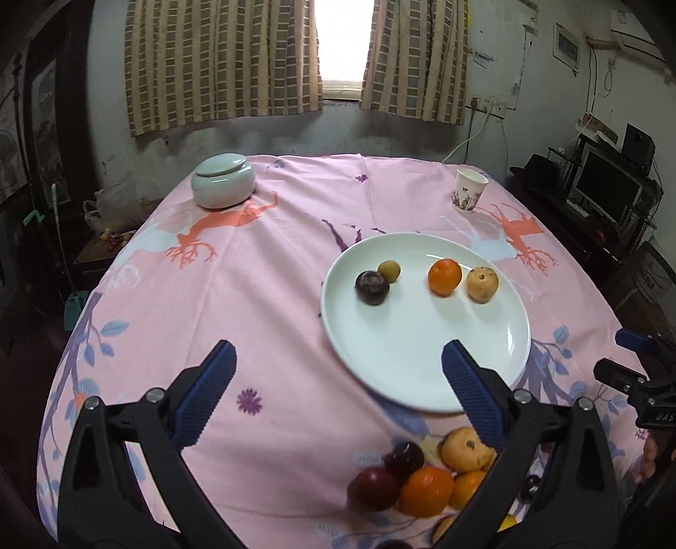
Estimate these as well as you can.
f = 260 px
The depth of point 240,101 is 32.7 inches.
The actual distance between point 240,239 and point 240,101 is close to 31.2 inches.
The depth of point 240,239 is 15.5 inches.
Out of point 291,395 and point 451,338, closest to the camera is point 291,395.
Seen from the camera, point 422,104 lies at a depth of 32.6 inches.
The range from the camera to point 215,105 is 33.3 inches.
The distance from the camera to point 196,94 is 32.1 inches.
